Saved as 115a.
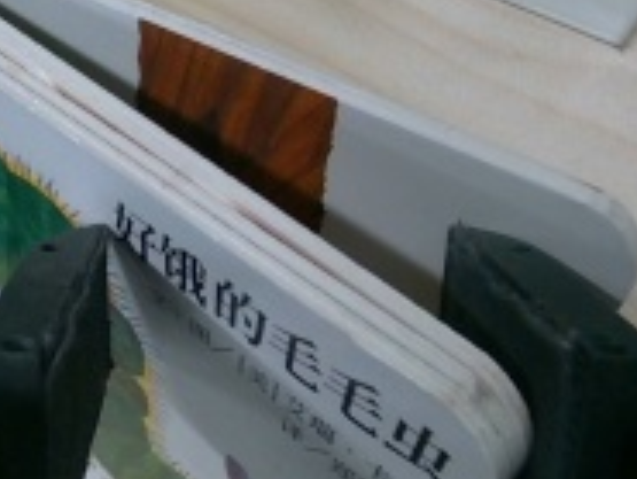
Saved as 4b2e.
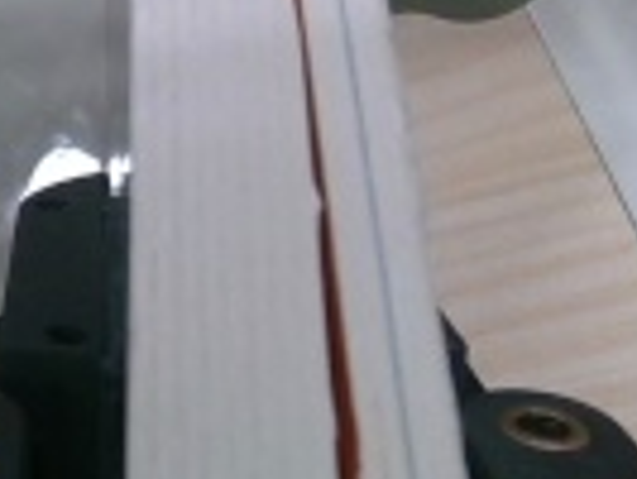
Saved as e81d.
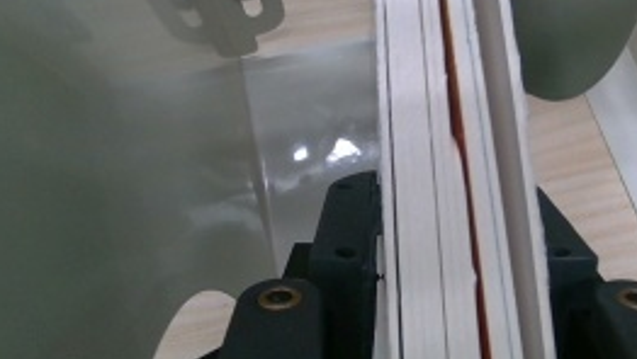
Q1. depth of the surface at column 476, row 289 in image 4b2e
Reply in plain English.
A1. Maybe 20.7 centimeters.

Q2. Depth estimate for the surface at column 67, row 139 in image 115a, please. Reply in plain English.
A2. Roughly 9.5 centimeters from the viewpoint.

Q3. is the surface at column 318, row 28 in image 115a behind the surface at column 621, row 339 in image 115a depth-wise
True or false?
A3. True

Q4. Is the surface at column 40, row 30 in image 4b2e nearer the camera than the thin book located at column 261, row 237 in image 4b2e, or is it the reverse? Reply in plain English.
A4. The thin book located at column 261, row 237 in image 4b2e, I think.

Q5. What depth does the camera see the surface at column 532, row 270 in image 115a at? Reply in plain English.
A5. It's roughly 8.8 centimeters from the lens.

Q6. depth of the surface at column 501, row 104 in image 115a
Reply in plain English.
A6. I'd estimate 21.5 centimeters.

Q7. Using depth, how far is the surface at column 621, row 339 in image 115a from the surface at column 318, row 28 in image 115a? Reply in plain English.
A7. Straight line: 17.8 centimeters.

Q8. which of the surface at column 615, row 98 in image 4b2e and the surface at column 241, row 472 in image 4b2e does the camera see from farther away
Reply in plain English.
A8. The farther one is the surface at column 615, row 98 in image 4b2e.

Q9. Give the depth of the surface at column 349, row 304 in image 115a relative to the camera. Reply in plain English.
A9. Depth: 8.0 centimeters.

